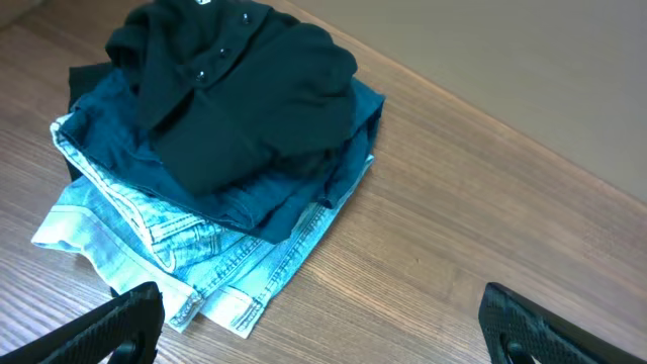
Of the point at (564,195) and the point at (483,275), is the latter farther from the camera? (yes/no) no
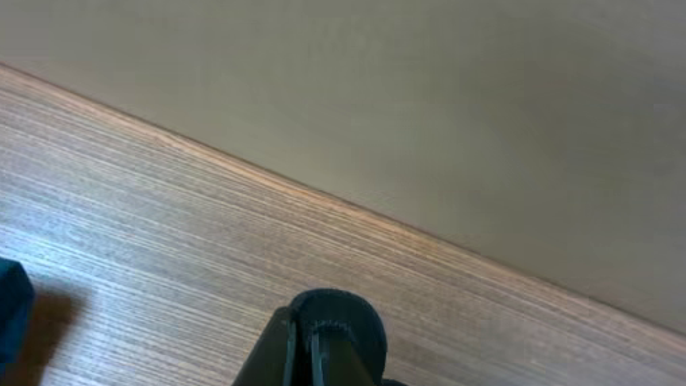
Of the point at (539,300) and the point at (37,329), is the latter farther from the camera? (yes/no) no
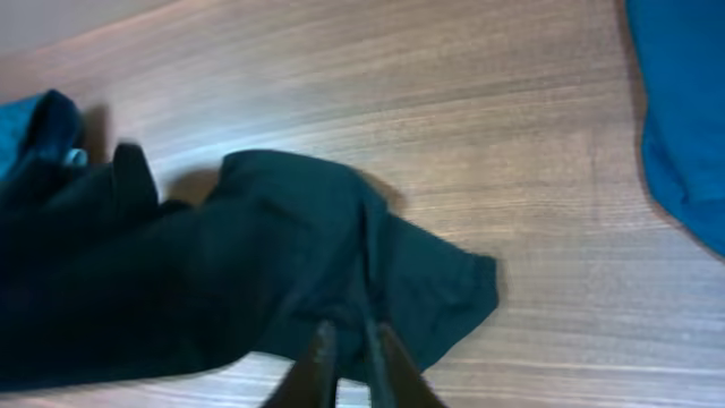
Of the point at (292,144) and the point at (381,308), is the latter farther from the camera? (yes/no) no
